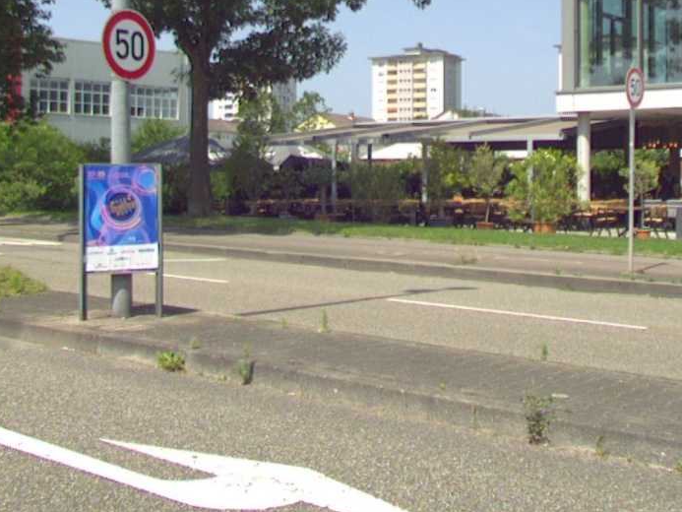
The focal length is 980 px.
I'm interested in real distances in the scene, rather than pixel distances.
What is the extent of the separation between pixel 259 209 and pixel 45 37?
10604mm

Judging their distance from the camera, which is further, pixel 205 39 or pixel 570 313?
pixel 205 39

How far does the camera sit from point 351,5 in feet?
75.1

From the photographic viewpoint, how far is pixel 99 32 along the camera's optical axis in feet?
24.6

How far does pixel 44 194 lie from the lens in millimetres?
46961

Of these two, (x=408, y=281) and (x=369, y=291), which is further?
(x=408, y=281)

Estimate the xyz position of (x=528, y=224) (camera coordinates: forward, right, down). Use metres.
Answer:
(23.45, 4.46, -0.77)

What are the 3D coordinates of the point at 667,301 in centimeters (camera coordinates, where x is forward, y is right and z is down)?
(1323, 431, 56)

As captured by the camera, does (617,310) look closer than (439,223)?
Yes

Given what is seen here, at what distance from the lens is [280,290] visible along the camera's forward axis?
1302 centimetres

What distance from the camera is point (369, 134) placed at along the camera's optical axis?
35.6m

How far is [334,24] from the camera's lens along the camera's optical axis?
930 inches

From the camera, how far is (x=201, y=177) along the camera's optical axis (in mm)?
25552

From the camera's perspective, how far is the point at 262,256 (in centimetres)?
1845

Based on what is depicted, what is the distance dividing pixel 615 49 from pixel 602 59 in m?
0.55

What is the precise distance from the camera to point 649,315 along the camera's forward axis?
11227 mm

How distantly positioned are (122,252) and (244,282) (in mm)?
7217

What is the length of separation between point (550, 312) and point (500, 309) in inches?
22.0

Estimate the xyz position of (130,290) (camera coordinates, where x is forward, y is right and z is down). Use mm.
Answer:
(12130, -2593, 409)

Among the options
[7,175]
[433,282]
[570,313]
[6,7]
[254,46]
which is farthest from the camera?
[7,175]

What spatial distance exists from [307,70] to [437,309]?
14813mm

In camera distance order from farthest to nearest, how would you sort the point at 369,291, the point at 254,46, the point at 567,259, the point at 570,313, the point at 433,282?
1. the point at 254,46
2. the point at 567,259
3. the point at 433,282
4. the point at 369,291
5. the point at 570,313

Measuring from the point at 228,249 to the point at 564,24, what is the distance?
12635 mm
